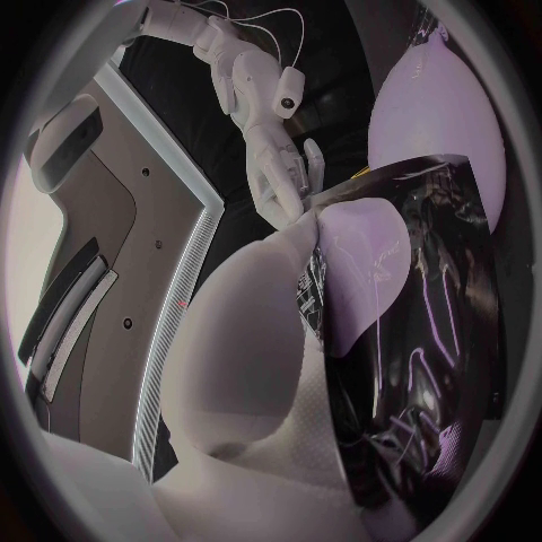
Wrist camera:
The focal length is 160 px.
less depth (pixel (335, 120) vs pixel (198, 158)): Pixel (335, 120).
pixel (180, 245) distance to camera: 1.25 m.
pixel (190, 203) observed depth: 1.30 m.
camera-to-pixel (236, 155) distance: 1.15 m.
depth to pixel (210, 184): 1.45 m.
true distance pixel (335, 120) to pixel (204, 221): 1.34 m.
